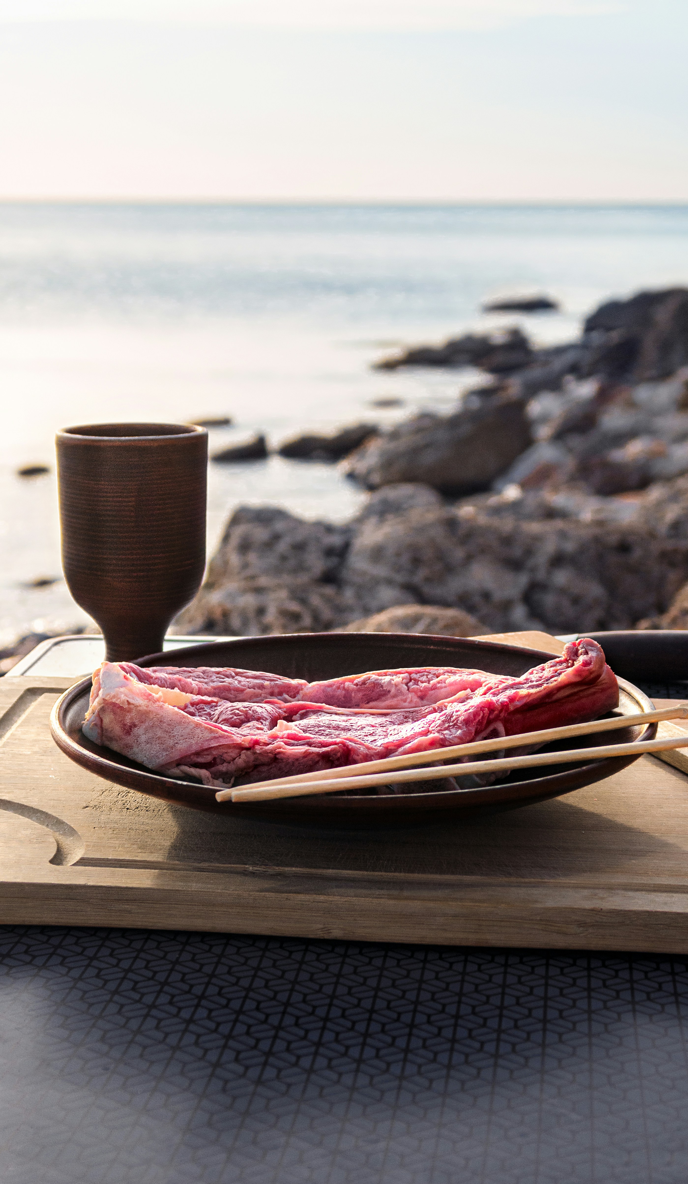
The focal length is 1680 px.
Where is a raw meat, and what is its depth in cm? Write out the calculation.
Position in the image: (326, 725)
Opposite edges: (84, 730), (615, 696)
Span in pixels = sqrt((615 - 84)**2 + (730 - 696)**2) = 532 px
Actual span ~ 21.4 cm
Distance = focal length * actual span / span in pixels = 1680 * 21.4 / 532 = 67.6 cm
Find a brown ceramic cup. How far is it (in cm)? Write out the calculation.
Position in the image: (132, 526)
Opposite edges: (132, 424), (132, 658)
Span in pixels = 658 - 424 = 234 px
Actual span ~ 11.7 cm
Distance = focal length * actual span / span in pixels = 1680 * 11.7 / 234 = 84.0 cm
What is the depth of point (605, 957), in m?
0.63
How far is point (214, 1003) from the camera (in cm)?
59.8
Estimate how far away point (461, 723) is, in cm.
66.3
